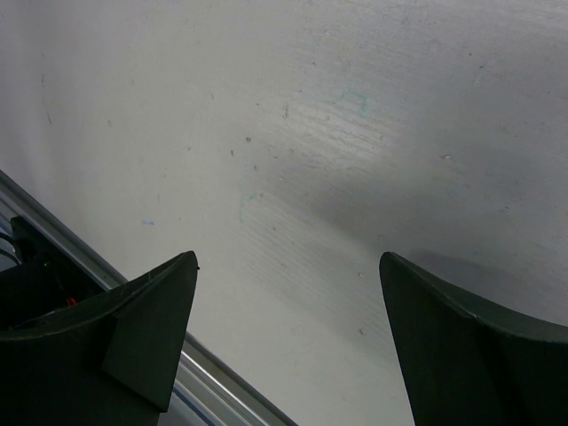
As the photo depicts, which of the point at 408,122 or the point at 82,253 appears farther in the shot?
the point at 82,253

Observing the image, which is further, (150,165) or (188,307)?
(150,165)

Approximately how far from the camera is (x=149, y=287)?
101 mm

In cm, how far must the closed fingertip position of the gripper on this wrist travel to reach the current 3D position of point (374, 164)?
5.8

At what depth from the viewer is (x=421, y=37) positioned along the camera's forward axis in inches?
5.11

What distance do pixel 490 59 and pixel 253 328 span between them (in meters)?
0.208

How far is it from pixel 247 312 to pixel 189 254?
114 millimetres

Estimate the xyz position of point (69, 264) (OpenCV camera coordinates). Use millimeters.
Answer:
(-239, 49, 374)

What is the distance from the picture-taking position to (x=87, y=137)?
0.285 meters

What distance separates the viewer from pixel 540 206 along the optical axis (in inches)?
4.98

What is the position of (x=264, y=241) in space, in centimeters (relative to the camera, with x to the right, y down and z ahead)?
(-1.6, 1.4, 21.2)

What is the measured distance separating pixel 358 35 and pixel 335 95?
0.025 meters

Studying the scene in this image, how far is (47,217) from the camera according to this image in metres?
0.391

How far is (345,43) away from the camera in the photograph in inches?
5.73

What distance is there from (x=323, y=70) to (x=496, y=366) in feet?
0.434

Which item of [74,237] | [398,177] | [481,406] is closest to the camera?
[481,406]

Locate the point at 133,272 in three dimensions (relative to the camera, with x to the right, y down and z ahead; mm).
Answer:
(-145, 50, 319)

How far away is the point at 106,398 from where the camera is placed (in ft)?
0.253

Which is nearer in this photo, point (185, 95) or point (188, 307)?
point (188, 307)

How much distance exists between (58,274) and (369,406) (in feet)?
1.154

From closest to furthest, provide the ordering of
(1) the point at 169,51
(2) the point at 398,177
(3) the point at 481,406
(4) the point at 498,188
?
(3) the point at 481,406 → (4) the point at 498,188 → (2) the point at 398,177 → (1) the point at 169,51

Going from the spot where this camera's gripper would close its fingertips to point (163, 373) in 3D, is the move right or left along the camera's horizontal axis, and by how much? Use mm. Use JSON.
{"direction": "left", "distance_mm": 39}

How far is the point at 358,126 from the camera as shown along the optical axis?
0.155 meters

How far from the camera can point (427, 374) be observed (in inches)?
3.89

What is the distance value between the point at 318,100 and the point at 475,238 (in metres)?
0.091

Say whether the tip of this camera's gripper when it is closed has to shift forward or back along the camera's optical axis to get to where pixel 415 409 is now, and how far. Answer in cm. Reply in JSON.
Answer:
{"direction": "back", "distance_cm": 4.1}

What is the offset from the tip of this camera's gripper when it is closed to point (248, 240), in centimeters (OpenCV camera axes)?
(-2.6, -0.4, 7.0)
